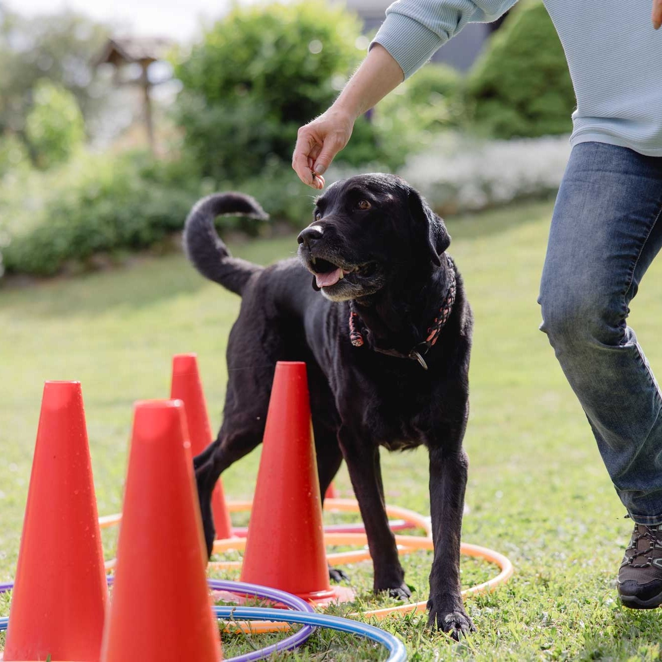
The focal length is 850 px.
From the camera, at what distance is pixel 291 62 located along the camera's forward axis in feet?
51.4

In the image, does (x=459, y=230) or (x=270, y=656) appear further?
(x=459, y=230)

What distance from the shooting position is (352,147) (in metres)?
15.5

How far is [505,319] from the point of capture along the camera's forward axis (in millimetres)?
11461

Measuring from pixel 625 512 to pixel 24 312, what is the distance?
453 inches

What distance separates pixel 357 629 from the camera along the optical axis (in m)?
2.63

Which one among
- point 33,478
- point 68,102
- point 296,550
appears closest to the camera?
point 33,478

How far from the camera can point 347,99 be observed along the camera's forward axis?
9.90ft

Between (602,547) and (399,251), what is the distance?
1833 mm

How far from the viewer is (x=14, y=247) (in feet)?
51.1

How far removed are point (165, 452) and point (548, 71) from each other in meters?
18.2

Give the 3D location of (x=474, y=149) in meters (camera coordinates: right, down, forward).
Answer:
(2.81, -3.57, 16.72)

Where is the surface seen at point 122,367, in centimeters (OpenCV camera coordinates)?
(-260, 46, 1062)

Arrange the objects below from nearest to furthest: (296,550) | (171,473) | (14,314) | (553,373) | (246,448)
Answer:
(171,473)
(296,550)
(246,448)
(553,373)
(14,314)

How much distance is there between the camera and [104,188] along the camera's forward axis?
53.3ft

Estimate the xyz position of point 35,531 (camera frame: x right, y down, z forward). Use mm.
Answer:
(-925, 628, 2666)

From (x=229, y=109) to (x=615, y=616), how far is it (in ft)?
47.7

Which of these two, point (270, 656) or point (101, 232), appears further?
point (101, 232)

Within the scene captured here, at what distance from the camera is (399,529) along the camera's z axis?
4754 mm

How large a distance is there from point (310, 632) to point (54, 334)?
35.0 ft

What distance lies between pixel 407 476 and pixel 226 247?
2575 millimetres

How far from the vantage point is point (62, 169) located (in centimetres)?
1908

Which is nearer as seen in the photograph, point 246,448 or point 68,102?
point 246,448
